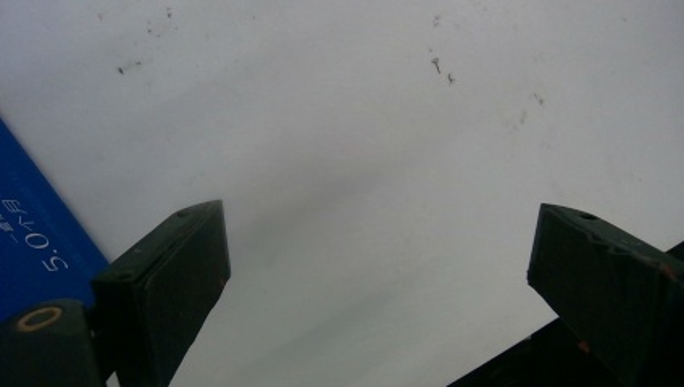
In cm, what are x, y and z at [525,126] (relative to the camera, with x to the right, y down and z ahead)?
(9.7, -3.6, 18.6)

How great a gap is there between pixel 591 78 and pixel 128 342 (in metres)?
0.23

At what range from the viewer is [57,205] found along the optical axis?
14.6 cm

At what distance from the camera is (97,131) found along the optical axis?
15.2 cm

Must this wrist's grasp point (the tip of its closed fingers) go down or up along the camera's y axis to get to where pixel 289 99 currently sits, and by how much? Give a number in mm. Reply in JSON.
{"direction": "up", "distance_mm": 52}

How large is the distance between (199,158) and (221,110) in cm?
2.5

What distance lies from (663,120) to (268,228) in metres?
0.23

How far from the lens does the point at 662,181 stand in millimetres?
206

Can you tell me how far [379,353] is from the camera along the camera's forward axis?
0.19 meters

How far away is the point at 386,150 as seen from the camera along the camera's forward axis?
175mm

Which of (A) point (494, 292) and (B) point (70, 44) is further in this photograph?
(A) point (494, 292)

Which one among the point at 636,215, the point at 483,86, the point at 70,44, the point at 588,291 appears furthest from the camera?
the point at 636,215

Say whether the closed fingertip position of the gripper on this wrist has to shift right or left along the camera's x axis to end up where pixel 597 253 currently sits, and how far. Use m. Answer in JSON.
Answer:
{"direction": "right", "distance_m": 0.043}

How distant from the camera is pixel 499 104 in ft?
0.60

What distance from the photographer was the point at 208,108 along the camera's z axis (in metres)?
0.16

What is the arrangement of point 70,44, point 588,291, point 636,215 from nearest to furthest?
point 588,291, point 70,44, point 636,215

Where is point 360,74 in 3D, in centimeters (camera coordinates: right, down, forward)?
(0.9, -5.7, 16.8)

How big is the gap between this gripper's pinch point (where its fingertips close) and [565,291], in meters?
0.06

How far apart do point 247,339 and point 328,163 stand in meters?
0.10

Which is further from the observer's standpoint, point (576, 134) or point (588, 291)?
point (576, 134)

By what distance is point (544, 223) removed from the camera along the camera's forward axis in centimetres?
8.9

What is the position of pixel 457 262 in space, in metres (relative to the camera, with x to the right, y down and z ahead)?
(0.062, 0.037, 0.190)

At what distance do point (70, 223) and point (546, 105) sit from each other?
0.24m

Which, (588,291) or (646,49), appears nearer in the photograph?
(588,291)

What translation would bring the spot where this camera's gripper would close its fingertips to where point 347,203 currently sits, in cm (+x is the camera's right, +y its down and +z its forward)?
(-0.7, -0.2, 6.2)

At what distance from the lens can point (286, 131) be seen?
166 mm

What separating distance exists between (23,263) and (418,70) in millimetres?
177
